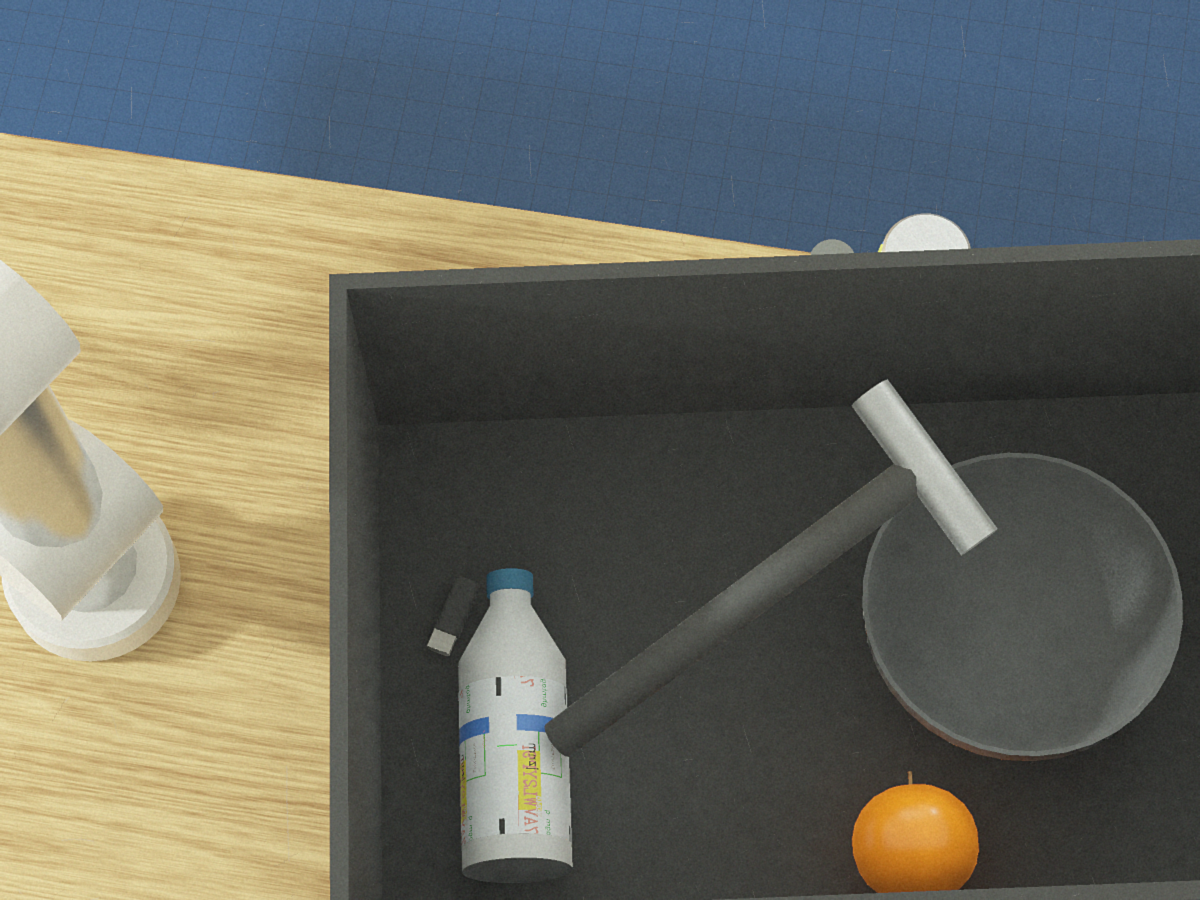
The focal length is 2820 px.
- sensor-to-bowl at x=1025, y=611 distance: 1.8 m
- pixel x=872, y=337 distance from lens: 1.8 m
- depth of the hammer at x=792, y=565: 1.7 m
